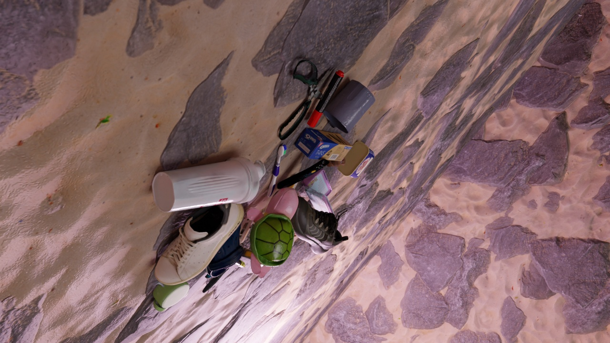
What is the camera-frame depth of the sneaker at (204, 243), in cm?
92.5
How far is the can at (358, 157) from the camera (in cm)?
140.3
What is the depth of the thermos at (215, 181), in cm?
84.3
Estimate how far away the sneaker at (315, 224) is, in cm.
125.6
